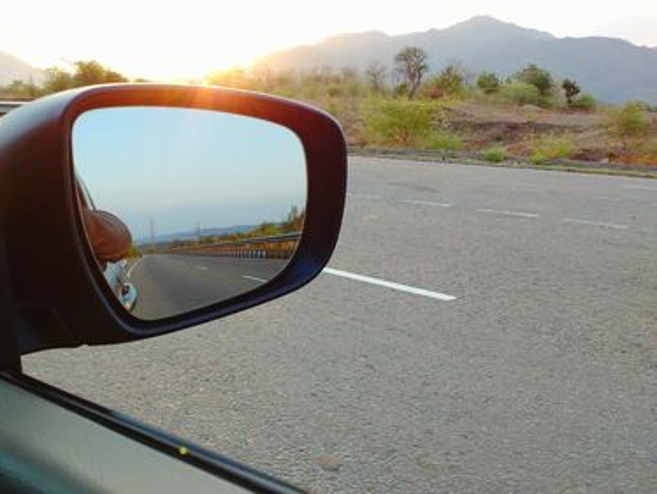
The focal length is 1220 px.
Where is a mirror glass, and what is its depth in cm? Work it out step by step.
Pixel: (187, 203)
Endpoints: (78, 185), (303, 220)
Apparent span = √((303 − 78)² + (220 − 185)²) = 228 px
Real span ≈ 16.2 cm
Distance = focal length × real span ÷ apparent span = 1220 × 16.2 ÷ 228 = 86.7 cm
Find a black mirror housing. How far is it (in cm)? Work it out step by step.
Pixel: (60, 225)
Endpoints: (4, 236), (345, 169)
Apparent span = √((345 − 4)² + (236 − 169)²) = 348 px
Real span ≈ 21.3 cm
Distance = focal length × real span ÷ apparent span = 1220 × 21.3 ÷ 348 = 74.7 cm
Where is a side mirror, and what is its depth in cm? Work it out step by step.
Pixel: (162, 208)
Endpoints: (4, 229), (345, 180)
Apparent span = √((345 − 4)² + (229 − 180)²) = 345 px
Real span ≈ 23.8 cm
Distance = focal length × real span ÷ apparent span = 1220 × 23.8 ÷ 345 = 84.2 cm
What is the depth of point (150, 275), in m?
0.803
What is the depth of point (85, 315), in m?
0.751
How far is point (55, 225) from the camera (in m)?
0.731
